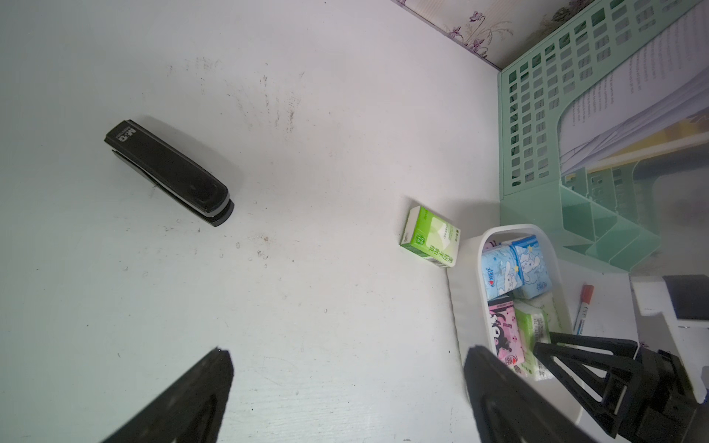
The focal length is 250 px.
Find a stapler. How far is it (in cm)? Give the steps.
Position in the image: (169, 177)
Edge pixels: (159, 187), (183, 154)
Span in the image = √((183 - 159)² + (187 - 154)²) = 41 px
True span ≈ 3.2 cm
Depth = focal length · true span / span in the image = 250 · 3.2 / 41 = 19.5 cm
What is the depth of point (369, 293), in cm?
30.1
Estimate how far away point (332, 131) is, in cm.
32.0
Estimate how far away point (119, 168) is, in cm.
22.4
